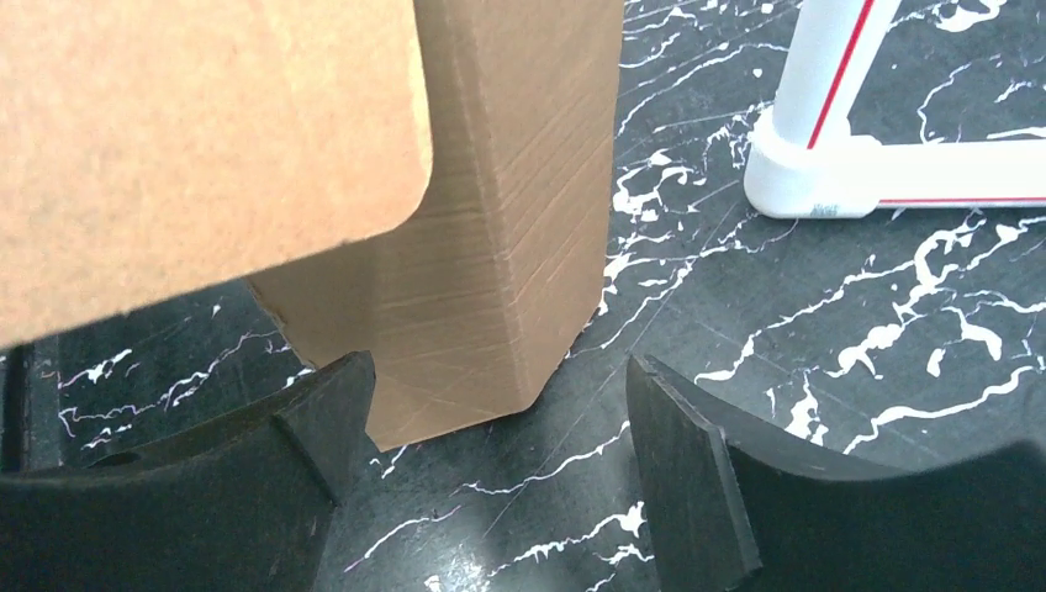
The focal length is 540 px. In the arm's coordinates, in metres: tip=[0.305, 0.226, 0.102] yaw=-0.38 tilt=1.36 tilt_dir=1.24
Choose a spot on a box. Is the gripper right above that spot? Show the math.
Box: pixel (463, 295)
Spot straight below the gripper: (544, 436)
Error right in the picture ≈ -0.006 m
Error up in the picture ≈ 0.016 m
Picture right, in the arm's axes = (cos(yaw), sin(yaw)) = (cos(-0.38), sin(-0.38)) = (0.929, -0.371)
Picture up, in the arm's axes = (-sin(yaw), cos(yaw)) = (0.371, 0.929)
Move = error right * picture right + error up * picture up = -0.006 * (0.929, -0.371) + 0.016 * (0.371, 0.929) = (0.000, 0.017) m
Goal = tip + move = (0.305, 0.226) + (0.000, 0.017) = (0.305, 0.243) m
Distance to move = sqrt(0.000^2 + 0.017^2) = 0.017 m
Lined up (within 0.02 m)? 0.017 < 0.02, so yes
